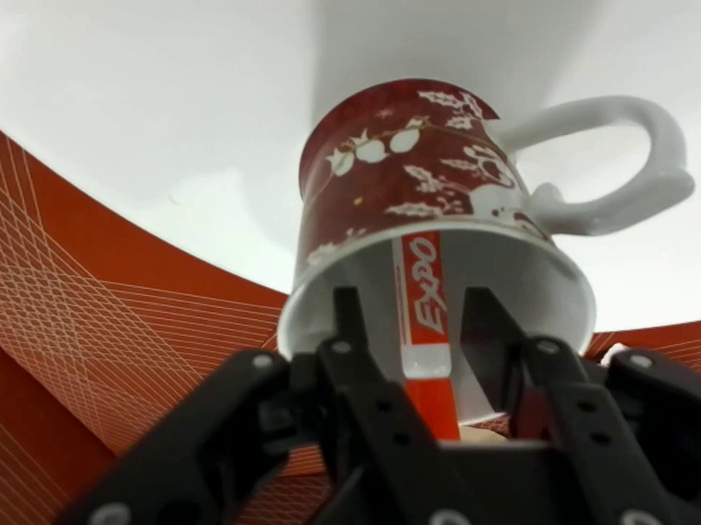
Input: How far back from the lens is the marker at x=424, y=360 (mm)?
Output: 181 mm or so.
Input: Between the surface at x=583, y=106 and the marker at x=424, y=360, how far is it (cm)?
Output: They're about 9.4 cm apart.
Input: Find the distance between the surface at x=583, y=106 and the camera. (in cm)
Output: Estimated at 17.0 cm.
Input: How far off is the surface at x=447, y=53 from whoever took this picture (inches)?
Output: Maybe 7.8 in.
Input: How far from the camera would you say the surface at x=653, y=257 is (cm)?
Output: Approximately 26.9 cm.
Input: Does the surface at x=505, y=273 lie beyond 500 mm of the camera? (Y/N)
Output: N
